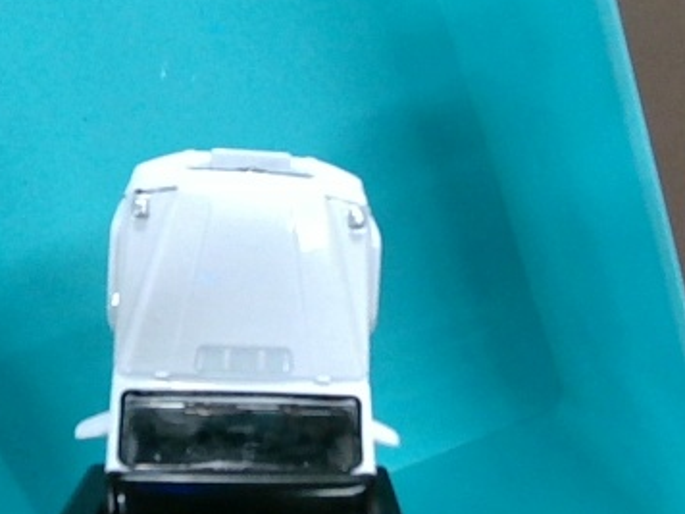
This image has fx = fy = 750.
Judging from the image, how far is the white jeep toy at (x=243, y=320) from the point at (x=185, y=474)? Report lengths in millimeters.
27 millimetres
Find which of the point at (x=643, y=153) and the white jeep toy at (x=243, y=320) lies farther from the camera.
The point at (x=643, y=153)
So how far is the point at (x=585, y=170) from the point at (x=643, y=153)? Report lengths in millimeters.
27 millimetres
which is deeper the point at (x=612, y=278) or the point at (x=162, y=260)
The point at (x=612, y=278)
For this image, determine the depth of the point at (x=185, y=474). Report lengths in millimeters.
123 millimetres
Looking at this photo, what's the depth of the point at (x=585, y=170)? Report lengths in millimeters.
209 millimetres
